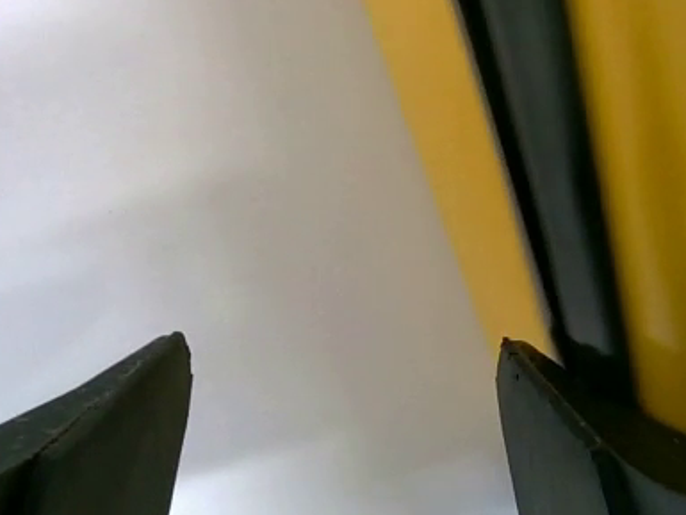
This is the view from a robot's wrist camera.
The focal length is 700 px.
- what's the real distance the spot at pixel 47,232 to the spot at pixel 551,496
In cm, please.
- ~17.5 cm
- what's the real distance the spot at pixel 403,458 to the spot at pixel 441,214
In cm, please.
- ~9.2 cm
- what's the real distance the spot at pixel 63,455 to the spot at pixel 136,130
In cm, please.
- ~14.9 cm
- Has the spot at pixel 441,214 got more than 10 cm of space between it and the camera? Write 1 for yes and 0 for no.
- 1
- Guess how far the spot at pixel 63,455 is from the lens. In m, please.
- ~0.088 m
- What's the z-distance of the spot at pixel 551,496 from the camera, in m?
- ~0.106 m
